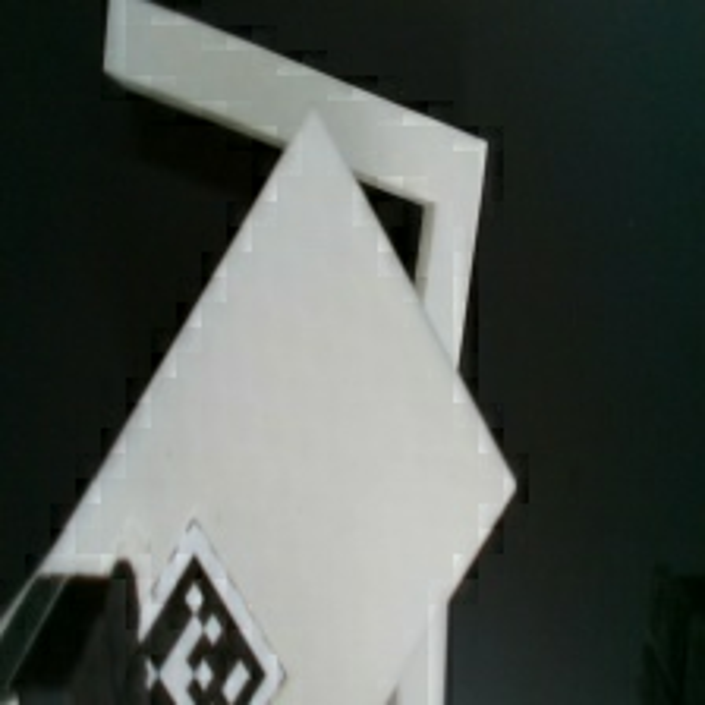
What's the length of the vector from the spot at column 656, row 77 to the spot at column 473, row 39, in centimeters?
9.9 centimeters

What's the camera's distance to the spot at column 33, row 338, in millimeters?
249 millimeters

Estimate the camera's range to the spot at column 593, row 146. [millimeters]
262 millimeters

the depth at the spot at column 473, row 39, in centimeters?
25.4 centimeters

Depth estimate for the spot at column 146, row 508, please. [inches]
3.5 inches

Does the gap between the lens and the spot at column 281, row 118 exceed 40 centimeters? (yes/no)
no

